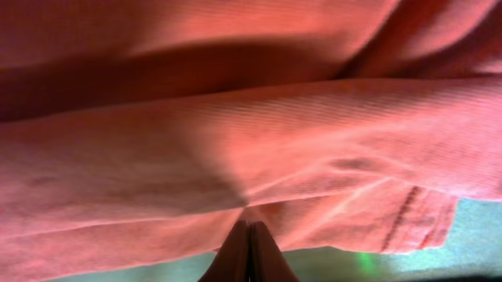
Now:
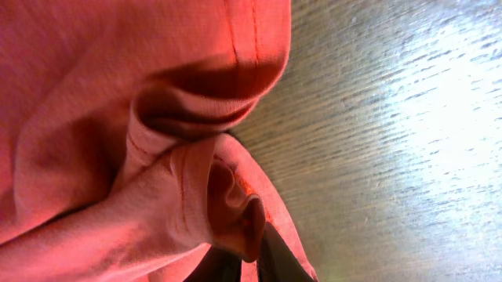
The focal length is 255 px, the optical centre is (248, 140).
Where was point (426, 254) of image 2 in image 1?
out of view
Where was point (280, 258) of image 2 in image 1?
on the gripper
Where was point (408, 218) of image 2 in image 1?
out of view
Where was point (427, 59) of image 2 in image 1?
out of view
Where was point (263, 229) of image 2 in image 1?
on the gripper
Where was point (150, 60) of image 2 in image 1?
out of view
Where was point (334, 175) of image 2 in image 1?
out of view
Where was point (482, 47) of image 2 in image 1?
out of view
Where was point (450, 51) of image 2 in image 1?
out of view
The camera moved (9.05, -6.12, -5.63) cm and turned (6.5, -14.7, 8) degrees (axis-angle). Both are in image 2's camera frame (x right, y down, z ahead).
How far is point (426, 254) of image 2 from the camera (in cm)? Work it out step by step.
Same point in image 1: out of view, so can't triangulate
Depth ~ 12.6 cm
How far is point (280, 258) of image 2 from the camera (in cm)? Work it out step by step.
Same point in image 1: it moves with the camera, so can't triangulate
Depth ~ 6.4 cm
